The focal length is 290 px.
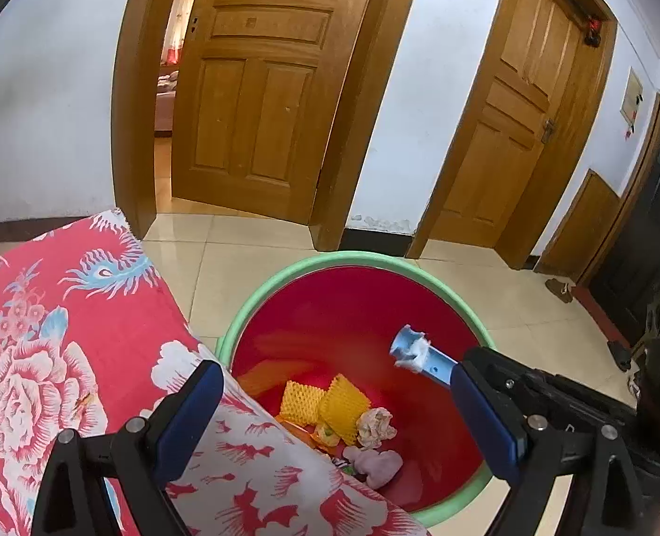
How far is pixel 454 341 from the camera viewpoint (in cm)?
27.6

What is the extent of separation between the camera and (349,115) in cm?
99.6

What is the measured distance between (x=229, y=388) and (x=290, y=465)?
0.190 feet

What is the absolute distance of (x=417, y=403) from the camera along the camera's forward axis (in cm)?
34.1

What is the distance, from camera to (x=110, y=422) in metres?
0.106

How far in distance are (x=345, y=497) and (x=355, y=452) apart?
0.271 m

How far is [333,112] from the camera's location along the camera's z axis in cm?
112.0

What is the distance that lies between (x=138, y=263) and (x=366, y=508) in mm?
247

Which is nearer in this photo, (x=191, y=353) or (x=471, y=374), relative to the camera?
(x=471, y=374)

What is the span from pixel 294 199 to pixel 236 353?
1.239 m

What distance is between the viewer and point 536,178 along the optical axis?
1.465 metres

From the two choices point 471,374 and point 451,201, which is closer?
point 471,374

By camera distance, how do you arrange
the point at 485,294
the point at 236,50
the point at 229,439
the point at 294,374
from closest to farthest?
the point at 229,439
the point at 294,374
the point at 236,50
the point at 485,294

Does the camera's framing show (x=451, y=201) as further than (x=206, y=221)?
Yes

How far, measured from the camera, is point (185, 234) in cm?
119.4

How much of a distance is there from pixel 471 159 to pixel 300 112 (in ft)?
3.107

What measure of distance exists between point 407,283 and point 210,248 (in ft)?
3.453

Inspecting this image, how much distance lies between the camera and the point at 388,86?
89.6cm

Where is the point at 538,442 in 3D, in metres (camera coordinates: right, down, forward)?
(0.055, 0.045, 0.050)

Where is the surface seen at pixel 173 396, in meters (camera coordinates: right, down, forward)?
(-0.053, 0.042, 0.080)

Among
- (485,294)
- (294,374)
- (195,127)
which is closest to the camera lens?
(294,374)

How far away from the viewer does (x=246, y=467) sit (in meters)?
0.114

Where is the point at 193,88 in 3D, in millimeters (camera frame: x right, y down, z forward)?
(-655, -864, 1071)
